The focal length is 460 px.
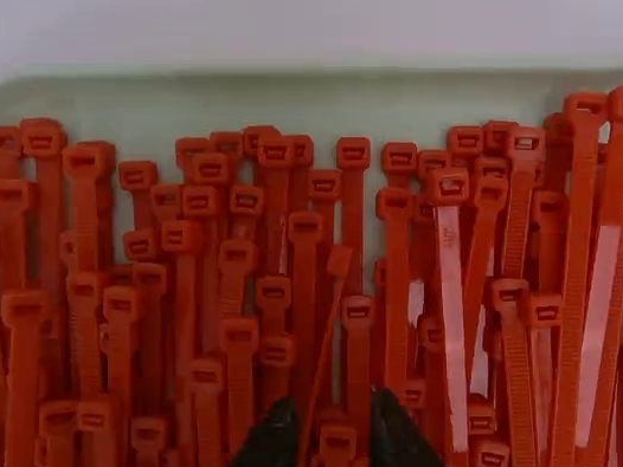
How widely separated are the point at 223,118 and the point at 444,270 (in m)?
0.07

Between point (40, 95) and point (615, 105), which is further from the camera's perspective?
point (40, 95)

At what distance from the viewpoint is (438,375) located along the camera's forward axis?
0.12 m

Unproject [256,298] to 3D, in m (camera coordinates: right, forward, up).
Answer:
(-0.014, 0.120, -0.017)

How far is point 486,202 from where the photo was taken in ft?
0.38

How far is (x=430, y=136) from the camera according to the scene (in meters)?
0.12

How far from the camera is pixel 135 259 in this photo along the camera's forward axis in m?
0.12

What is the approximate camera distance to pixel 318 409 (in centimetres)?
12.0

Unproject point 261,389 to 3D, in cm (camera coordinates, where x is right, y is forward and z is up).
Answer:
(-1.3, 11.9, -4.1)

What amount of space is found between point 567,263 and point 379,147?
57mm

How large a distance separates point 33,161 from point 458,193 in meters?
0.12

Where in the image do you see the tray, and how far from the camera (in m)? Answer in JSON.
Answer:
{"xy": [159, 104], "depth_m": 0.131}

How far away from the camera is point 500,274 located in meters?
0.12

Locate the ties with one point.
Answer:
(193,317)

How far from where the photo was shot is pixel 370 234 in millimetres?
126

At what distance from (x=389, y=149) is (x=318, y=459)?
3.30 inches

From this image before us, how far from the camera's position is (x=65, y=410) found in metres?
0.12

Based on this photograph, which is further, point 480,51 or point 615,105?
point 480,51
